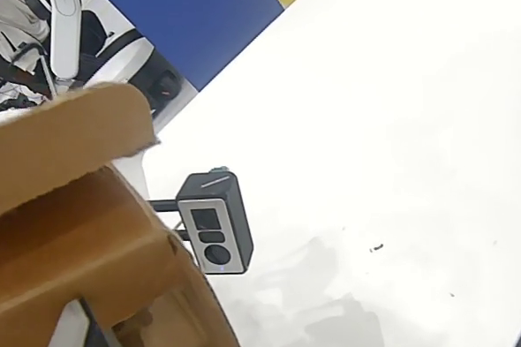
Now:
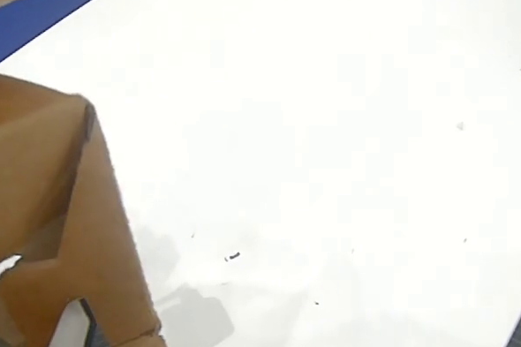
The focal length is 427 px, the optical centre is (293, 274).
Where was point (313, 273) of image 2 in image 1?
[457, 266]
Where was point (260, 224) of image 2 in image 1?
[407, 219]
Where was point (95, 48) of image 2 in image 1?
[273, 67]
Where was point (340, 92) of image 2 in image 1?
[501, 77]
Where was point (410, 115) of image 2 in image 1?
out of view
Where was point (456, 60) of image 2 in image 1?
out of view
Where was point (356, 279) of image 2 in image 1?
[502, 273]
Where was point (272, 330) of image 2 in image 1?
[411, 320]
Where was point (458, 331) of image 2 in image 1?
out of view
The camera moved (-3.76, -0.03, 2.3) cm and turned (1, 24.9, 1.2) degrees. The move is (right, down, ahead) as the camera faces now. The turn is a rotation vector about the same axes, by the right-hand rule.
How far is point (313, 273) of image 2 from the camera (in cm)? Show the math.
Match in image 1: (457, 266)
Lens distortion: small
Without the rotation = (457, 266) rotated by (-1, -24.9, -1.2) degrees = (264, 273)
Disparity in x = 264 - 313 = -49 px
Pixels from centre = 264 - 293 = -29 px
Depth = (focal length * move right - pixels from centre * move ahead) / disparity = (427 * (-3.76) - (-29) * 2.3) / (-49) = (-1605.52 - (-66.7)) / (-49) = -1538.82 / (-49) = 31.4 cm
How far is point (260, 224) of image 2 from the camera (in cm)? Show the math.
Match in image 1: (407, 219)
Lens distortion: small
Without the rotation = (407, 219) rotated by (-1, -24.9, -1.2) degrees = (217, 227)
Disparity in x = 217 - 260 = -43 px
Pixels from centre = 217 - 293 = -76 px
Depth = (focal length * move right - pixels from centre * move ahead) / disparity = (427 * (-3.76) - (-76) * 2.3) / (-43) = (-1605.52 - (-174.8)) / (-43) = -1430.72 / (-43) = 33.3 cm
